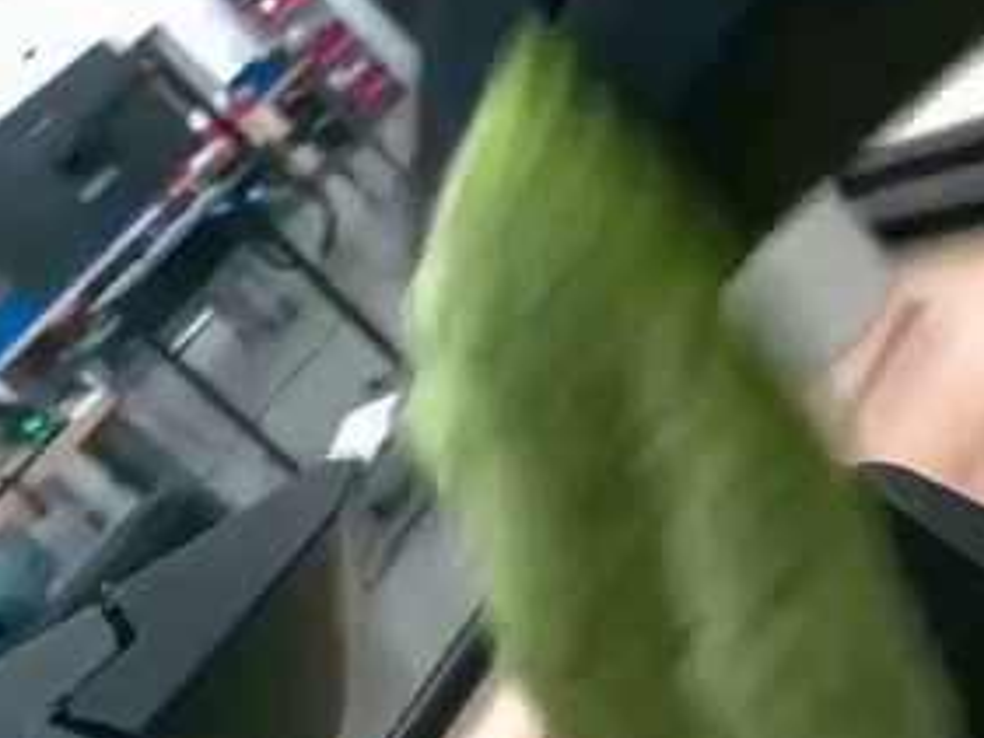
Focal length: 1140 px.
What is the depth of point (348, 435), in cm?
350.6
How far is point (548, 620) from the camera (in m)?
0.052
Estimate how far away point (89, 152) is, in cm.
307.2
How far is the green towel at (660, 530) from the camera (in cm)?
5.2
